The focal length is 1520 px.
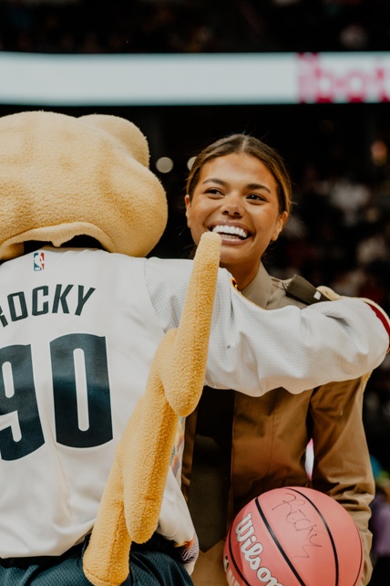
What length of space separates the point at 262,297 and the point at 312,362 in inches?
20.4

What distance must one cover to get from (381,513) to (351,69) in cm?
1541

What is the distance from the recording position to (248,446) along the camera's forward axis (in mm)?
3172

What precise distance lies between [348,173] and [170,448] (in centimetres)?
2259

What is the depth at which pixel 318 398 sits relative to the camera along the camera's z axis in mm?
3154

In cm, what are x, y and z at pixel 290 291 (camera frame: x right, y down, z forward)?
(20, 0, 317)

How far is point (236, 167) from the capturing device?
126 inches

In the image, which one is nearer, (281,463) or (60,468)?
(60,468)

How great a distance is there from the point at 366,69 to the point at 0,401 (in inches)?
850

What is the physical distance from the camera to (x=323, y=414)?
3172 mm

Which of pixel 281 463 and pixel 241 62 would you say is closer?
pixel 281 463

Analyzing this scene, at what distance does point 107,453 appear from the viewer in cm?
263

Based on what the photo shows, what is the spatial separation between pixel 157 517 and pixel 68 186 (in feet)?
2.12

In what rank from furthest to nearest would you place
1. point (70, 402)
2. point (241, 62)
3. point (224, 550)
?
1. point (241, 62)
2. point (224, 550)
3. point (70, 402)

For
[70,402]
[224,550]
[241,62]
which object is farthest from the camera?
[241,62]

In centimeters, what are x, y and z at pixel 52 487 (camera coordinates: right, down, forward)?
(-25, 33, 260)

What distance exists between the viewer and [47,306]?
2704 mm

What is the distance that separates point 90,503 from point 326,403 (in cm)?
71

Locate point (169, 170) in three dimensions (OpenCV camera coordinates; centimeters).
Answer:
(-44, -205, 2576)

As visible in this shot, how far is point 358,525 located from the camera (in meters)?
3.12

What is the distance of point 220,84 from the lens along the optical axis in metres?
23.1

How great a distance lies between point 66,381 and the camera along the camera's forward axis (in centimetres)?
262
